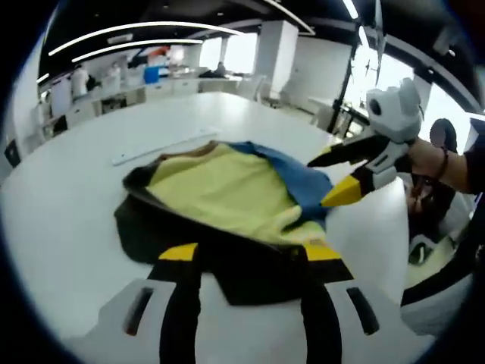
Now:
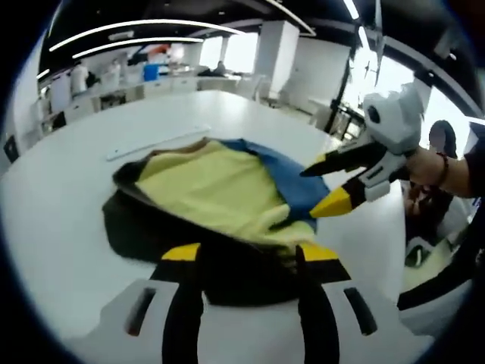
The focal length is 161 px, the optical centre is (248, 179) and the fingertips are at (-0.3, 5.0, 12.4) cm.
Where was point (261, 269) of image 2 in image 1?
[274, 269]
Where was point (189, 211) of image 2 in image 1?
[203, 215]
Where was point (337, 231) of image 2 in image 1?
[343, 231]
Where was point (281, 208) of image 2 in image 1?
[294, 210]
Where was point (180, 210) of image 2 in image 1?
[194, 214]
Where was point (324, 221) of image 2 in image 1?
[332, 221]
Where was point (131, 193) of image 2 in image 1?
[143, 198]
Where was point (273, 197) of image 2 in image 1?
[284, 199]
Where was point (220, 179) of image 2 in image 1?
[229, 182]
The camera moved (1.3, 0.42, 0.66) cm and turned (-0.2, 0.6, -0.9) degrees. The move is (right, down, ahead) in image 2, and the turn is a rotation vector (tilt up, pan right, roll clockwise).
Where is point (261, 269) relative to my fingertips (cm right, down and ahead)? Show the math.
Match in image 1: (274, 269)
Lens distortion: too large to triangulate
Depth by eye ≈ 15.3 cm
Right of the camera ≈ 1.3 cm
Down from the camera ≈ 9.6 cm
Offset = (right, down, depth) - fingertips = (1.3, 9.6, 15.3) - (-0.3, 5.0, 12.4) = (1.6, 4.6, 2.9) cm
Between the fingers? no
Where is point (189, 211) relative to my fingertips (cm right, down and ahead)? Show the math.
Match in image 1: (203, 215)
Lens distortion: small
Without the rotation = (203, 215) rotated by (0.2, -0.6, 0.9) degrees = (201, 214)
Shift in x = 201 - 189 = 12 px
Pixels from centre = 201 - 248 = -47 px
Depth = (focal length × move right - pixels from centre × move ahead) / shift = (161 × 1.3 - (-47) × 0.66) / 12 = (209.3 - (-31.02)) / 12 = 240.32 / 12 = 20.0 cm
Right of the camera ≈ -7.7 cm
Down from the camera ≈ 4.2 cm
Offset = (right, down, depth) - fingertips = (-7.7, 4.2, 20.0) - (-0.3, 5.0, 12.4) = (-7.4, -0.8, 7.6) cm
Between the fingers? no
